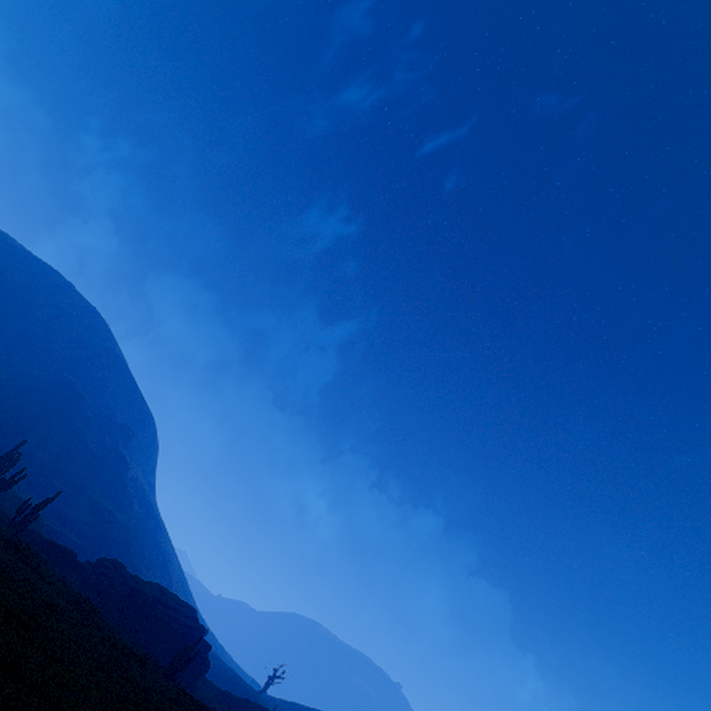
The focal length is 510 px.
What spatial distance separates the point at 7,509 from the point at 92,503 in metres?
24.8

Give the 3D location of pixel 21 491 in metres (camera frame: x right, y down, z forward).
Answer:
(-45.27, 18.46, 65.75)

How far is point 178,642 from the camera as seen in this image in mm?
41869

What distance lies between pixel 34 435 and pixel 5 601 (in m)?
79.5

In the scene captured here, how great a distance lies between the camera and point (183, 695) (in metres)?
15.7

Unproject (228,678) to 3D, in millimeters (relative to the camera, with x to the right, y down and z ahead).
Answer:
(-19439, 48897, 72466)

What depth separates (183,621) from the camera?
42250 millimetres

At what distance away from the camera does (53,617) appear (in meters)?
12.5

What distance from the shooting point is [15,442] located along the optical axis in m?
72.0

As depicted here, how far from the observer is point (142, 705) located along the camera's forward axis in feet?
36.5

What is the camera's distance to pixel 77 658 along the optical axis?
10.2m

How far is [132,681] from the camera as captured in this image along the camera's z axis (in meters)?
12.8

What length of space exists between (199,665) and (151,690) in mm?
36773

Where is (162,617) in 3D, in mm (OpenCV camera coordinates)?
(-16414, 22129, 40685)

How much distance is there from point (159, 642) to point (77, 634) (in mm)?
32325

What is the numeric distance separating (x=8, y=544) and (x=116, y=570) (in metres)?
28.3

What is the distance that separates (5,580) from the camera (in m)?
11.6

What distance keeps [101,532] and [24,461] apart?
1498cm
